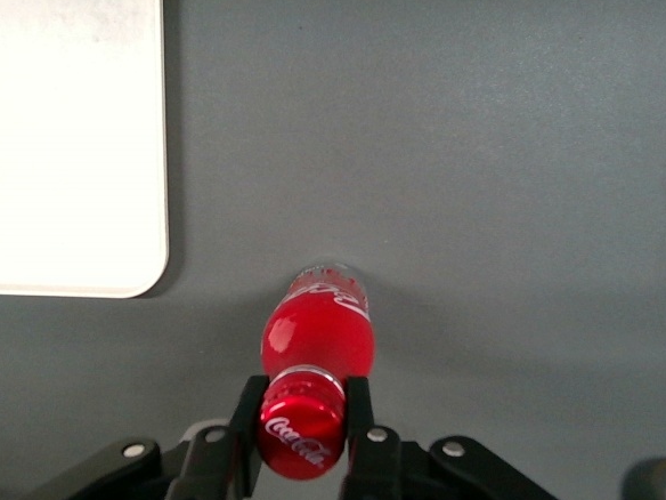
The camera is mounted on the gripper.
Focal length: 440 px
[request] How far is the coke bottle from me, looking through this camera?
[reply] About 7.0 in.
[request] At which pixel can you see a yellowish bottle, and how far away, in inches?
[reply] Not in this picture.
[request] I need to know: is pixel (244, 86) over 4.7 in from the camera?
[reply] Yep.
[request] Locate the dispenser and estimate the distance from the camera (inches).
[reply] Not in view.
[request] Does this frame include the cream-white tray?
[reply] Yep.
